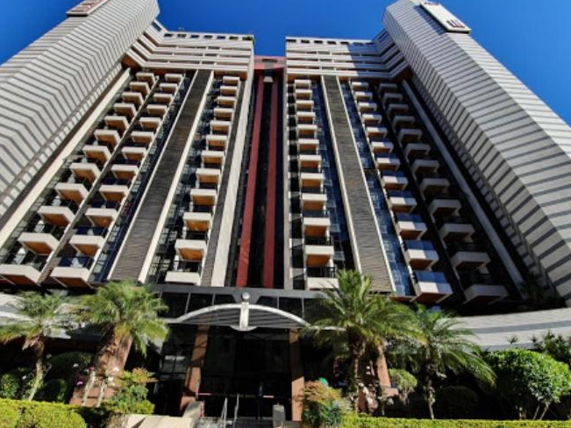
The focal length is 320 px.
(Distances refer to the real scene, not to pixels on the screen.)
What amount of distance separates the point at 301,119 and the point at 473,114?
2159 cm

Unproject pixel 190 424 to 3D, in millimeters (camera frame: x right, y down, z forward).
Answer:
(-4375, 9655, 14855)

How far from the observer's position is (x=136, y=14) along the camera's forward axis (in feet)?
177

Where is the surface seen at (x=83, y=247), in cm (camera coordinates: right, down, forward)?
(-1844, 309, 2882)

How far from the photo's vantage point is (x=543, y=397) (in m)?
15.5

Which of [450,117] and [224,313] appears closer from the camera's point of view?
[224,313]

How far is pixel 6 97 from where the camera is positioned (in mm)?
33141

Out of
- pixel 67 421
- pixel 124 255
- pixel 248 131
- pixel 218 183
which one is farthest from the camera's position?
pixel 248 131

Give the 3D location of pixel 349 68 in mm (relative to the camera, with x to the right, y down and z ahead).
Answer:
(11549, -26396, 59096)

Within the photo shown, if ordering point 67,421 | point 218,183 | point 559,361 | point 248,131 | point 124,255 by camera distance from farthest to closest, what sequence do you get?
point 248,131 > point 218,183 > point 124,255 > point 559,361 > point 67,421

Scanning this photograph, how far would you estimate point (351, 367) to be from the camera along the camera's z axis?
54.4ft

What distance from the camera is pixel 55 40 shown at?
4221 cm

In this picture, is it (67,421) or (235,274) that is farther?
(235,274)

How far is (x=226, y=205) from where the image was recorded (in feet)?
112

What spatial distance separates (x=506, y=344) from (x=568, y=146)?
21768 millimetres

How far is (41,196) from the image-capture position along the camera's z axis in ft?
106

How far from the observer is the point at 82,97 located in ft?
133

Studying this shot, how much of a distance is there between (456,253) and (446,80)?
2544 centimetres

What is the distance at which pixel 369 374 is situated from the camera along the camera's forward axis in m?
17.7

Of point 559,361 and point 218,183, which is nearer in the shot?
point 559,361

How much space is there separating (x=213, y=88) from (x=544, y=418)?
5510cm

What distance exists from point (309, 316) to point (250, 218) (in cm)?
1779

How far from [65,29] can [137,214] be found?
35.0 metres
